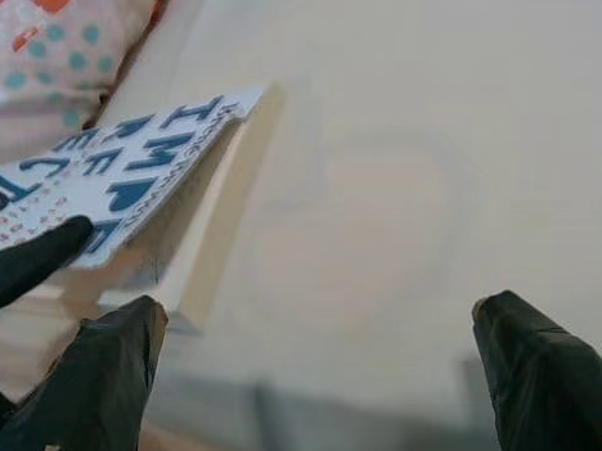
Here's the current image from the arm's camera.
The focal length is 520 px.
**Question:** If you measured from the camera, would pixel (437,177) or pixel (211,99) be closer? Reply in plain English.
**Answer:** The closer one is pixel (437,177).

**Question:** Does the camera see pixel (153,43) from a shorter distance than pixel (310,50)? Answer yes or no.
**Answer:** No

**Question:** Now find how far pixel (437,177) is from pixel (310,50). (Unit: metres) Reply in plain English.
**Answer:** Close to 0.139 meters.

